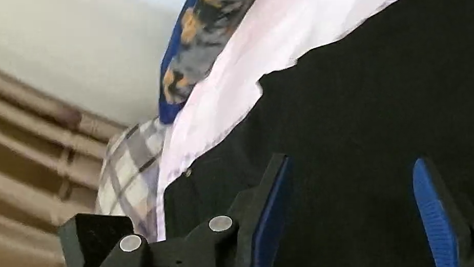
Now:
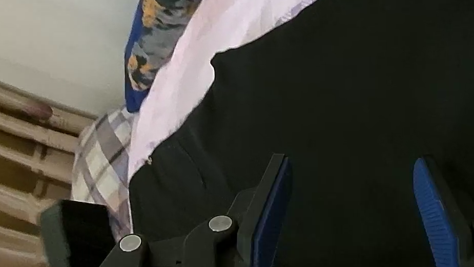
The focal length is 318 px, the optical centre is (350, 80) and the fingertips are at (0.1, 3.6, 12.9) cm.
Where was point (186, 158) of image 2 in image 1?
[229, 172]
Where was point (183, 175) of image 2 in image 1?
[225, 187]
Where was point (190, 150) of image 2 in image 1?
[234, 164]
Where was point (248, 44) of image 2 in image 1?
[294, 66]
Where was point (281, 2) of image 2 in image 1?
[326, 27]
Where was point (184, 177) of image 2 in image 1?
[226, 190]
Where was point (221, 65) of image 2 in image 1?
[267, 85]
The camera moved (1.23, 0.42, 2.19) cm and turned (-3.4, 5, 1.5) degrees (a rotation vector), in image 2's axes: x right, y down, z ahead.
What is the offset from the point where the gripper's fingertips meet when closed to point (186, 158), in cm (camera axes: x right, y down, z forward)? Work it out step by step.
Same point in image 1: (229, 172)
Lens distortion: too large to triangulate
Depth by eye: about 30.5 cm
Right of the camera: about -17.9 cm
Down from the camera: about 8.4 cm
From the fingertips = (right, down, depth) - fingertips = (-17.9, 8.4, 30.5) - (0.1, 3.6, 12.9) = (-18.0, 4.8, 17.6) cm
Is that point where the fingertips would close? no
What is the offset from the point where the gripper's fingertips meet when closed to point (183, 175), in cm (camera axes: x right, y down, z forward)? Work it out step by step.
Same point in image 1: (225, 187)
Lens distortion: too large to triangulate
Depth by eye: about 30.4 cm
Right of the camera: about -18.4 cm
Down from the camera: about 10.4 cm
From the fingertips = (right, down, depth) - fingertips = (-18.4, 10.4, 30.4) - (0.1, 3.6, 12.9) = (-18.5, 6.8, 17.5) cm
Is that point where the fingertips would close? no
